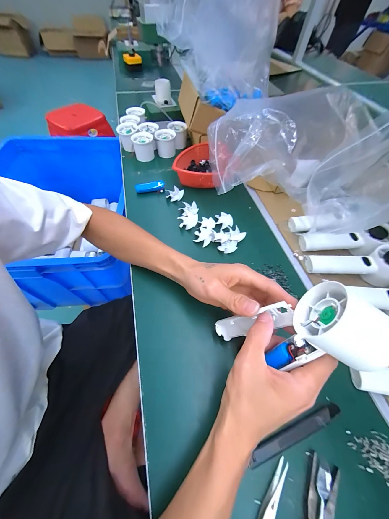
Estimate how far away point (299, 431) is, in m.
0.230
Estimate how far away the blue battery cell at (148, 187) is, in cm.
47.2
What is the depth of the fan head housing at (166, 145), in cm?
55.1
